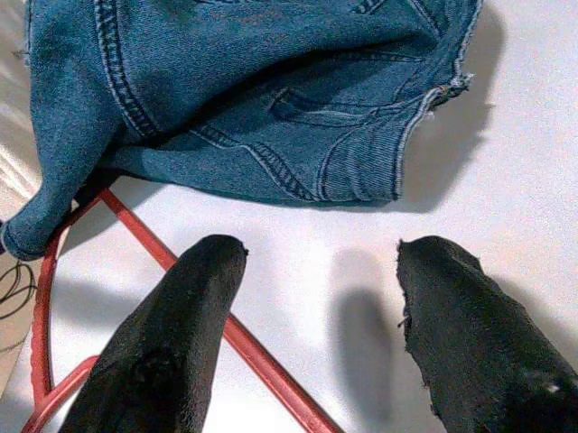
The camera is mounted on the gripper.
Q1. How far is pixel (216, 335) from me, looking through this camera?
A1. about 82 millimeters

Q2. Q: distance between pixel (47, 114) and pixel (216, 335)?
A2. about 164 millimeters

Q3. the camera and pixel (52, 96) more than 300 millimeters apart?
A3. no

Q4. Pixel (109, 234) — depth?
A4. about 210 millimeters

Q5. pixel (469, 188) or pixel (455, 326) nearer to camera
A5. pixel (455, 326)

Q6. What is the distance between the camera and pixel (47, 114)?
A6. about 180 millimeters

